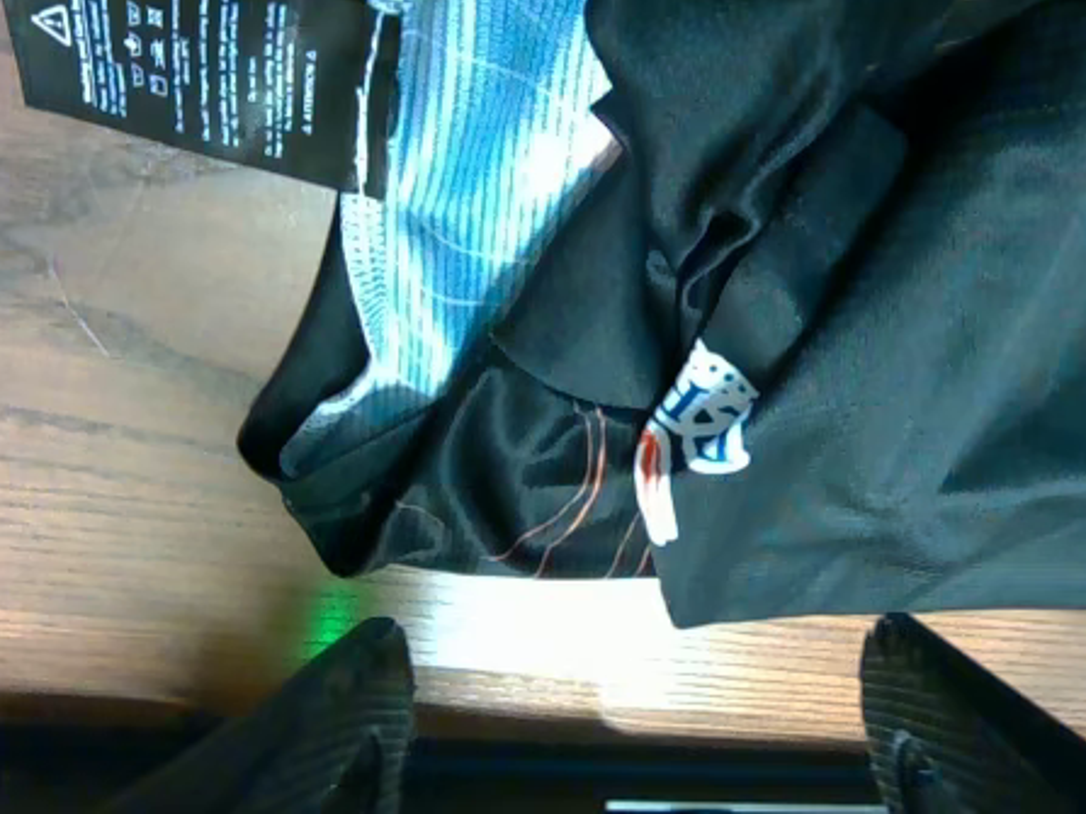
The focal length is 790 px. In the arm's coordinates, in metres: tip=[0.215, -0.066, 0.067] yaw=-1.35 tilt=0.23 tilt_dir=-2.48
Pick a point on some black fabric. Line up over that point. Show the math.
Black fabric: pixel (1007, 472)
Spot straight below the gripper: (598, 335)
Error right in the image ≈ 0.077 m
Error up in the image ≈ -0.021 m
Image right, in the arm's axes = (cos(yaw), sin(yaw)) = (cos(-1.35), sin(-1.35)) = (0.219, -0.976)
Image up, in the arm's axes = (-sin(yaw), cos(yaw)) = (0.976, 0.219)
Move = error right · image right + error up · image up = 0.077 · (0.219, -0.976) + (-0.021) · (0.976, 0.219) = (-0.004, -0.080) m
Goal = tip + move = (0.215, -0.066) + (-0.004, -0.080) = (0.211, -0.146) m
Length of the move = √((-0.004)² + (-0.080)²) = 0.080 m
Lined up already (within 0.02 m)? 0.080 ≥ 0.02, so no
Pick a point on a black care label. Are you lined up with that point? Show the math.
Black care label: pixel (190, 52)
Spot straight below the gripper: (598, 335)
Error right in the image ≈ -0.063 m
Error up in the image ≈ 0.050 m
Image right, in the arm's axes = (cos(yaw), sin(yaw)) = (cos(-1.35), sin(-1.35)) = (0.219, -0.976)
Image up, in the arm's axes = (-sin(yaw), cos(yaw)) = (0.976, 0.219)
Move = error right · image right + error up · image up = -0.063 · (0.219, -0.976) + 0.050 · (0.976, 0.219) = (0.035, 0.072) m
Goal = tip + move = (0.215, -0.066) + (0.035, 0.072) = (0.250, 0.006) m
Length of the move = √(0.035² + 0.072²) = 0.080 m
Lined up (within 0.02 m)? 0.080 ≥ 0.02, so no
